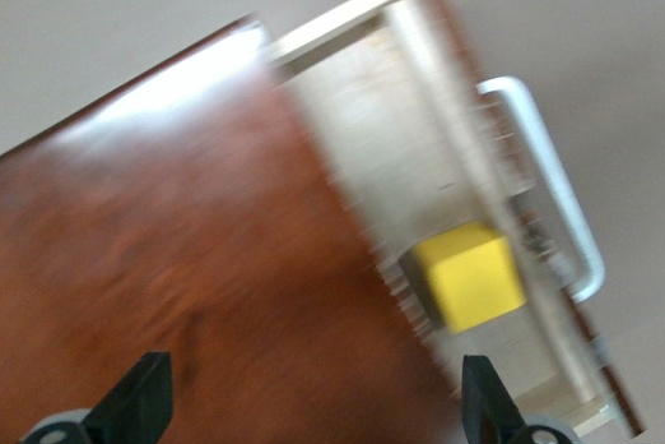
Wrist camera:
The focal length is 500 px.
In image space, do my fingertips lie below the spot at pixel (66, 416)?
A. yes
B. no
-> B
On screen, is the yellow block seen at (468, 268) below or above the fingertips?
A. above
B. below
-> A
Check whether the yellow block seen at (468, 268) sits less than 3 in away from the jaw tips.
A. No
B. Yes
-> A
